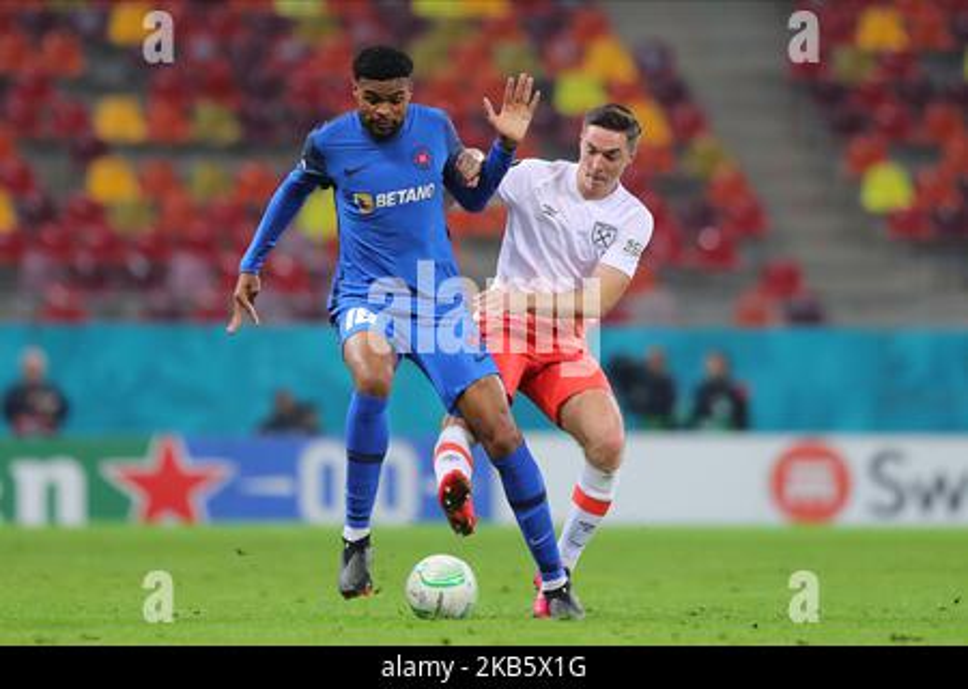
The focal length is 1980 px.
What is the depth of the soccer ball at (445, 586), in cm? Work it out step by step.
Opposite edges: (404, 587), (478, 587)
Physical span: about 32.8 cm
Span in the image = 478 - 404 = 74 px
Depth = focal length * physical span / span in the image = 1980 * 32.8 / 74 = 877.6 cm
